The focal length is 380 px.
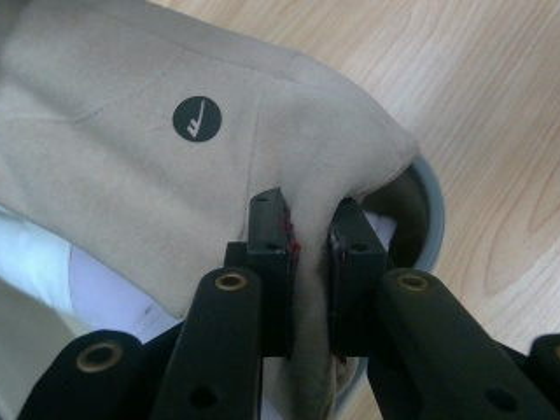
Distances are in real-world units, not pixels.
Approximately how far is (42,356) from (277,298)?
0.197m

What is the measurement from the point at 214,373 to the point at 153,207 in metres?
0.078

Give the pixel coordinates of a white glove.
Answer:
(25, 254)

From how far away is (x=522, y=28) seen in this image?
0.235 m

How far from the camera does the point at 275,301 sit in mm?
78

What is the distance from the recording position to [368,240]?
0.264ft

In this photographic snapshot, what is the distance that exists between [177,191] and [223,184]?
15 mm

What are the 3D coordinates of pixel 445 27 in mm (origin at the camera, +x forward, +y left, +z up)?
(253, -108, 120)

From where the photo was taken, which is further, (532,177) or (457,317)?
(532,177)

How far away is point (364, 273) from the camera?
0.251ft

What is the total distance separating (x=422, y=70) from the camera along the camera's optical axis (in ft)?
0.810

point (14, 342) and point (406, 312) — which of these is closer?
point (406, 312)

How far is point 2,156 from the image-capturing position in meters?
0.139

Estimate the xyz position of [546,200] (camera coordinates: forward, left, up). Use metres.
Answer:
(0.200, -0.137, 0.005)

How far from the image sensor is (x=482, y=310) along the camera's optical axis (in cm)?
19.1

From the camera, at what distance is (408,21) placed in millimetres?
263

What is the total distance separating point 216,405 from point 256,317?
0.057ft

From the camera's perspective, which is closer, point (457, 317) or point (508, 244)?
point (457, 317)
